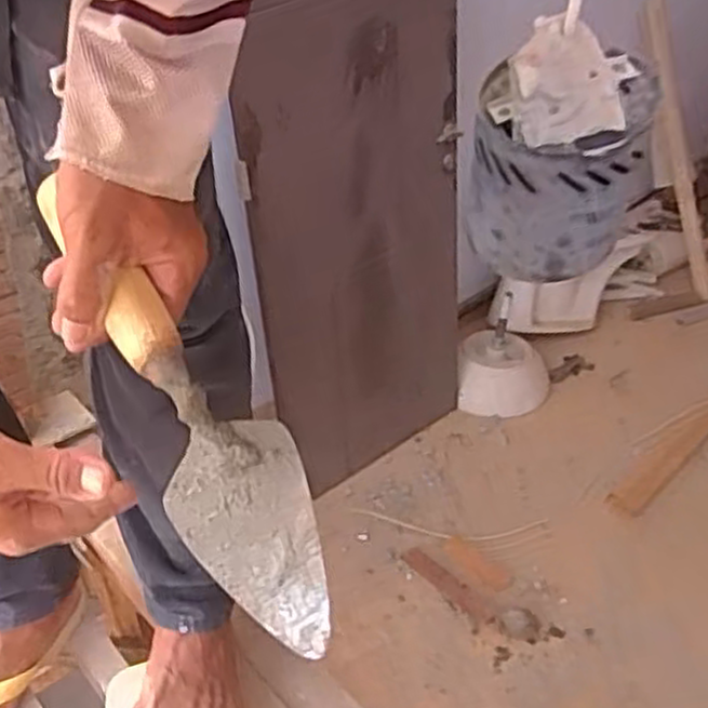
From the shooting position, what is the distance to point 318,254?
2.695 m

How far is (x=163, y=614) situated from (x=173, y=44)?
45.1cm

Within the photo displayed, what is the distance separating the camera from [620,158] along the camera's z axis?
73.5cm

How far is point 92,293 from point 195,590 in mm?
360

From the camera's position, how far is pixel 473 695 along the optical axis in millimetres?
2530

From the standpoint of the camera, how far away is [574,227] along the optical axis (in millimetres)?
778

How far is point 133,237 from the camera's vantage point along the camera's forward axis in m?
0.382

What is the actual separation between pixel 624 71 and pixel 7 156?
1.865m

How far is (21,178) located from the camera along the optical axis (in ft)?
7.282

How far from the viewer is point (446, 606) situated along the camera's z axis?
2779mm

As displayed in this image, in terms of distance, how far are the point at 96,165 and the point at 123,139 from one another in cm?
1.7

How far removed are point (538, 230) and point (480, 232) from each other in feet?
0.233

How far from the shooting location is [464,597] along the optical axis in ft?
9.275

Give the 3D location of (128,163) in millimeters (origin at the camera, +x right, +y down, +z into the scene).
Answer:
(-107, -90, 377)

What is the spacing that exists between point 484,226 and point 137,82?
493 mm

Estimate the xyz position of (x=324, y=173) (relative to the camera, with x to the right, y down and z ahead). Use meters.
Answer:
(-0.110, -0.568, 2.666)

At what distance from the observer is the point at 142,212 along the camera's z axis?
0.383 metres

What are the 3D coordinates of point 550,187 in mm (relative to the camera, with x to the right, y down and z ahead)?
(155, -135, 735)
